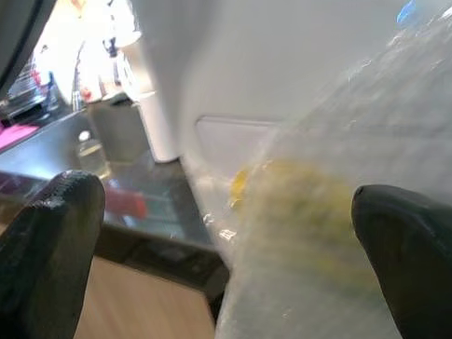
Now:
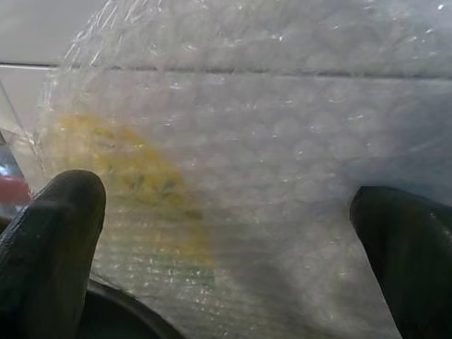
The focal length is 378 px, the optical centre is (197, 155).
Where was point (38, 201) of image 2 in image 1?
on the gripper
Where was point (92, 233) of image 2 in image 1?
on the gripper
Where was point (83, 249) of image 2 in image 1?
on the gripper
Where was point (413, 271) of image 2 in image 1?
on the gripper
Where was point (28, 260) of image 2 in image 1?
on the gripper
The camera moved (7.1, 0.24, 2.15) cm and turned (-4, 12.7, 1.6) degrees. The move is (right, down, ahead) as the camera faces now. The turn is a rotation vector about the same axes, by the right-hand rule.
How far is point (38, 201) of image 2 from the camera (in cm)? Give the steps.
Same point in image 1: it moves with the camera, so can't triangulate
Depth ≈ 7.5 cm
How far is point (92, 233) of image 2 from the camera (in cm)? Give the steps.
Same point in image 1: it moves with the camera, so can't triangulate
Depth ≈ 8.7 cm
